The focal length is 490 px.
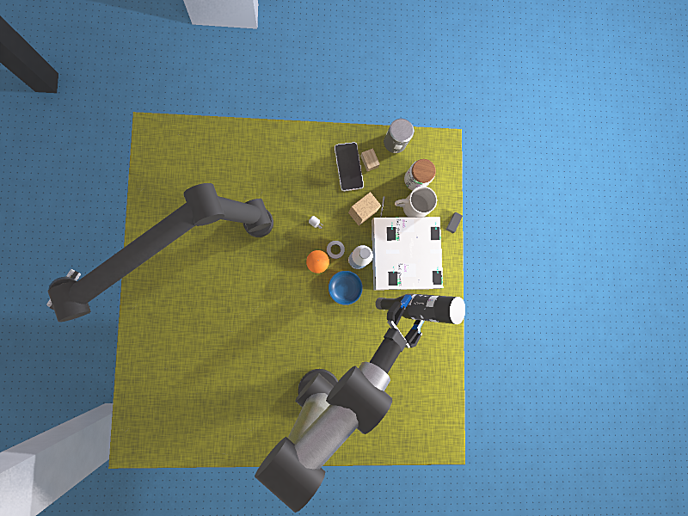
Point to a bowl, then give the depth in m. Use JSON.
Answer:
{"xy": [345, 287], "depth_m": 1.483}

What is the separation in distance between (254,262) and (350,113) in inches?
50.99

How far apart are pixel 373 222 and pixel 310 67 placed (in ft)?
4.46

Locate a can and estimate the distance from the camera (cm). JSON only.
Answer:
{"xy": [398, 135], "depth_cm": 144.2}

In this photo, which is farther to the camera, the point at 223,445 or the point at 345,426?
the point at 223,445

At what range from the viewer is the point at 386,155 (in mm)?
1546

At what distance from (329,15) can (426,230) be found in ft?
5.28

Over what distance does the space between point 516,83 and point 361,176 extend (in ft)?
5.00

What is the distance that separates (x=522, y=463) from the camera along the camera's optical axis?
2.36 m

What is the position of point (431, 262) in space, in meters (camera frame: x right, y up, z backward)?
(0.265, -0.014, -1.472)

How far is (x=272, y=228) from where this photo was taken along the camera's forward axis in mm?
1477

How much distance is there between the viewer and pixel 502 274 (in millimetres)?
2460

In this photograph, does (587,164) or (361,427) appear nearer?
(361,427)

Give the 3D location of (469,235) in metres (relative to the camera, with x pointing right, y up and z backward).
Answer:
(0.636, 0.116, -2.467)

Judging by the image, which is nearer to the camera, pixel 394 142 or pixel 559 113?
pixel 394 142

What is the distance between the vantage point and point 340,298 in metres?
1.48

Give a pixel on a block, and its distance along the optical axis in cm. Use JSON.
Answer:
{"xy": [370, 160], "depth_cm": 150.5}

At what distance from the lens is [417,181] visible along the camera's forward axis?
4.746 ft

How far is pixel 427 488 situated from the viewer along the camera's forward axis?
230.9cm

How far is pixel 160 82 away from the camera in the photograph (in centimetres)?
240.9
